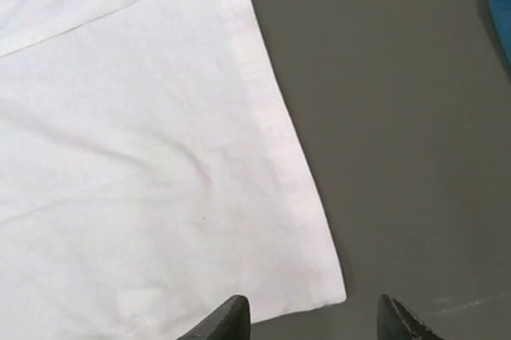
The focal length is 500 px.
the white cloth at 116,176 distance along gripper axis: 6.2 in
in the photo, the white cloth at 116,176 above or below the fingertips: above
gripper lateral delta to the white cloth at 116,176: left 5.2 in
